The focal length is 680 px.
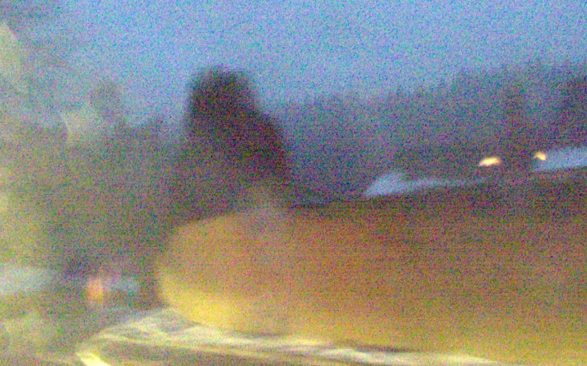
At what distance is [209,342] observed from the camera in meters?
9.60

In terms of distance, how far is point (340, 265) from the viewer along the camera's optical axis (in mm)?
8486

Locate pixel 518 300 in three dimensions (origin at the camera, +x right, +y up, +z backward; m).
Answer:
(2.30, -1.17, -6.85)

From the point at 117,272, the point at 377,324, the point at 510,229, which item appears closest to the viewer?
the point at 510,229

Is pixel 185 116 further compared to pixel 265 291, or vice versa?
pixel 185 116

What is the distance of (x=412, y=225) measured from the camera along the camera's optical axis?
25.5 feet

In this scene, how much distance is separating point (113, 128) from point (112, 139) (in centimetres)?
279

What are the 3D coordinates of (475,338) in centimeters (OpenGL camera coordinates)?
(196, -162, -715)

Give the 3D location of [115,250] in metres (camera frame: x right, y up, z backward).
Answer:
(-16.93, -6.33, -65.50)

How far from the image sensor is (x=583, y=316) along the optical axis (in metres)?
6.37

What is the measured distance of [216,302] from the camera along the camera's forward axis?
35.2ft

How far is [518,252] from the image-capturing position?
6.89m

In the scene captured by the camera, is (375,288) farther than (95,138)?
No

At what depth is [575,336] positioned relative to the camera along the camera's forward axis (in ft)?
21.0

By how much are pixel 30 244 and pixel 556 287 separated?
7191 cm

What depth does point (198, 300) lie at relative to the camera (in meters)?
11.6

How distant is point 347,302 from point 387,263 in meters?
0.81

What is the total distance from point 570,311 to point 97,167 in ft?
193

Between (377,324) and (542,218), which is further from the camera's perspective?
(377,324)

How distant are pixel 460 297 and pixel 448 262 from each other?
0.39 metres

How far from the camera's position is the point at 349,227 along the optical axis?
8.39 metres

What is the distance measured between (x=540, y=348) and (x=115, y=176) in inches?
2409

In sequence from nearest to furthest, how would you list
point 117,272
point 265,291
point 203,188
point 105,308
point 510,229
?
point 510,229 < point 265,291 < point 203,188 < point 105,308 < point 117,272
